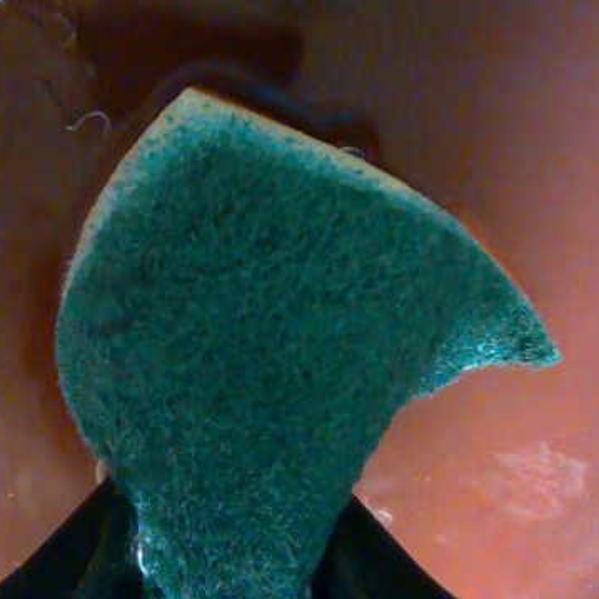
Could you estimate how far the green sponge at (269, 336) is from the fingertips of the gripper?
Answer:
approximately 1.6 inches
